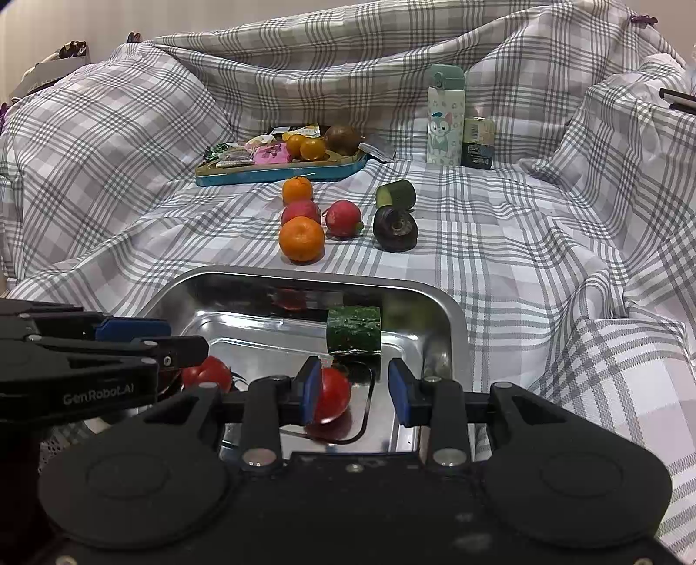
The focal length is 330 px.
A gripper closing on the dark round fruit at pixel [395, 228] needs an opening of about 0.042 m.
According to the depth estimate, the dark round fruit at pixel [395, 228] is 0.299 m from the camera.
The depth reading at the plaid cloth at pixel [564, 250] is 0.259 m.
